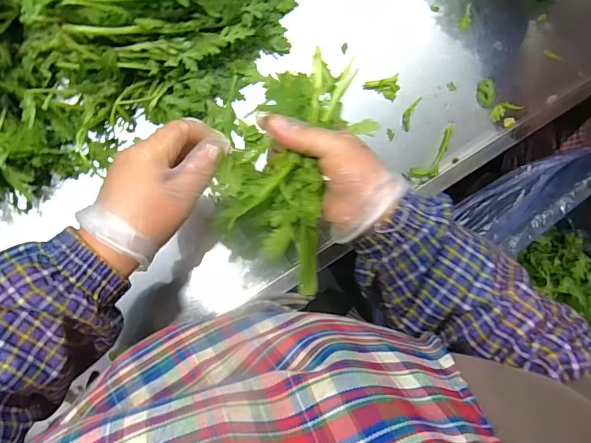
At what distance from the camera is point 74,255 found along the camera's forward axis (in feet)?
0.857

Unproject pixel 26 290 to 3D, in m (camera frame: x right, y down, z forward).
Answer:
(-0.159, 0.041, 0.235)

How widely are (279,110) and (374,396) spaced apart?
22.0cm

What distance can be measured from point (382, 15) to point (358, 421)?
18.60 inches

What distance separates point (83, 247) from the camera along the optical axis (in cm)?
26.4

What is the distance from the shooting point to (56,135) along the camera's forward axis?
420mm

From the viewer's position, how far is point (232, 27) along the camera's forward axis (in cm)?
42.5

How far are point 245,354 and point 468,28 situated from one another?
48.2 cm

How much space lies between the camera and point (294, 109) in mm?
318

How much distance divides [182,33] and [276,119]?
177 millimetres

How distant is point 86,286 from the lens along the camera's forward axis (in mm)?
259

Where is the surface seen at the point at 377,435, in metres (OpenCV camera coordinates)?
(0.032, 0.083, 0.160)

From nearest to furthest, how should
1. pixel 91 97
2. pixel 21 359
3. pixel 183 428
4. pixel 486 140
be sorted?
pixel 183 428
pixel 21 359
pixel 91 97
pixel 486 140

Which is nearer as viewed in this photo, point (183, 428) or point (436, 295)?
point (183, 428)

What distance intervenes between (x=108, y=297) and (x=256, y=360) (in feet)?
0.385

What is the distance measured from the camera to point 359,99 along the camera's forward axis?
1.610ft

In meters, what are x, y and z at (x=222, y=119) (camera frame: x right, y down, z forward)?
(-0.082, -0.115, 0.453)

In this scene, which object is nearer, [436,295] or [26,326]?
[26,326]

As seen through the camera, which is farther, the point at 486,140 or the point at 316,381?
the point at 486,140

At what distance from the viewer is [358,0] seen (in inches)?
19.40

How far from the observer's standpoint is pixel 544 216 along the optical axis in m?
0.436

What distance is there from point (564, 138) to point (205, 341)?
0.600m

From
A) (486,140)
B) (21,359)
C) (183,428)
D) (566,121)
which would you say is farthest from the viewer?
(566,121)
